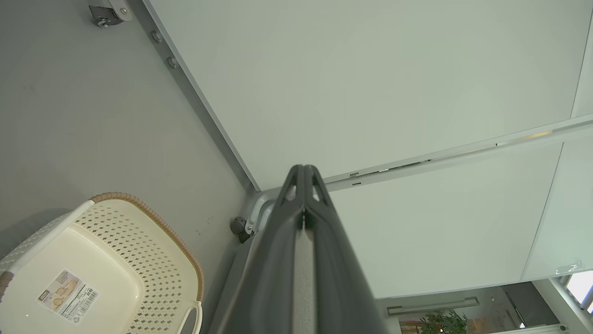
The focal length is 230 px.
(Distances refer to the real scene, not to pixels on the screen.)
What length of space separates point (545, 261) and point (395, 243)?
2.679 feet

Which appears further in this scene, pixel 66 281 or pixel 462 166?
pixel 462 166

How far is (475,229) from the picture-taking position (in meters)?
1.005

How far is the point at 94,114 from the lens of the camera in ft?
1.601

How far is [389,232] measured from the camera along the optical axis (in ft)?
3.483

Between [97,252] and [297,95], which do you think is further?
[297,95]

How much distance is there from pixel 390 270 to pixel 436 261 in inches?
9.25

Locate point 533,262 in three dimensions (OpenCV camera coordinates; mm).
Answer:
(1231, 533, 1108)

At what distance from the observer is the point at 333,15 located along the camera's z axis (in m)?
0.597

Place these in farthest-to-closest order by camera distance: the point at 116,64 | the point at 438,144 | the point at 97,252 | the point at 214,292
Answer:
the point at 438,144, the point at 214,292, the point at 116,64, the point at 97,252

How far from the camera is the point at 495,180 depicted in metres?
0.851

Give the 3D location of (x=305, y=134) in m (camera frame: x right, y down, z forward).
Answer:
(0.032, -0.090, 0.812)

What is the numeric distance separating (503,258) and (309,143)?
118.6cm

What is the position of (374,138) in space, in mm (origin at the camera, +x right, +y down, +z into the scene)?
(272, -77, 797)

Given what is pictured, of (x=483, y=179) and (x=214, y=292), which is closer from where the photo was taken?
(x=214, y=292)

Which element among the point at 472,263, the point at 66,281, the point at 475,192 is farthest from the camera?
the point at 472,263

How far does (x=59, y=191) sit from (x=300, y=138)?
2.084 feet

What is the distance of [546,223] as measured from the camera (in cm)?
95.5

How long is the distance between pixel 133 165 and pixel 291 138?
48.0 centimetres

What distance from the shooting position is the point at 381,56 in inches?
25.46

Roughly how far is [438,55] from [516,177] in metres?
0.607

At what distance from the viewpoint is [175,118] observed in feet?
2.348

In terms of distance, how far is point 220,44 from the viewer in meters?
0.662
